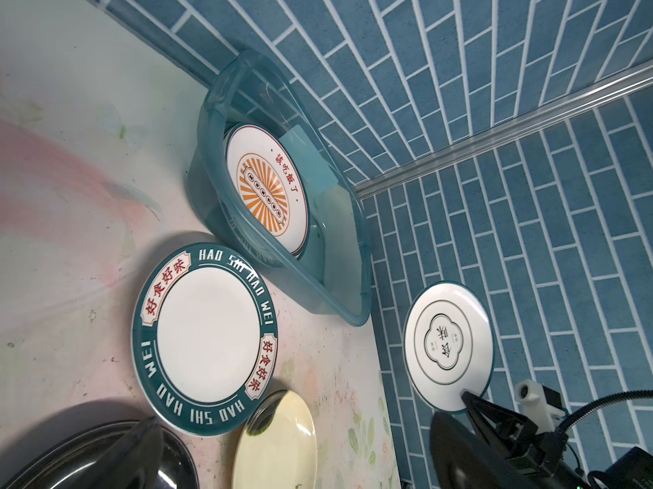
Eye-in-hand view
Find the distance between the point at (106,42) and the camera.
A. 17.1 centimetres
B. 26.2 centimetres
B.
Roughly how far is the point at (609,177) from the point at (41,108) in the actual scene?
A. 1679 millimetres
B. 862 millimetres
B.
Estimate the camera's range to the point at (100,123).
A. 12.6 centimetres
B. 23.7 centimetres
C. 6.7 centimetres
B.
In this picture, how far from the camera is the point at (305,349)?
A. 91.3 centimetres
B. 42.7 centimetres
B.
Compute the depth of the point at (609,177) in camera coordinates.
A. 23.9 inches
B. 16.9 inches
A.
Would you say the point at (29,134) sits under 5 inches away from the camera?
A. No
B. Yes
A.
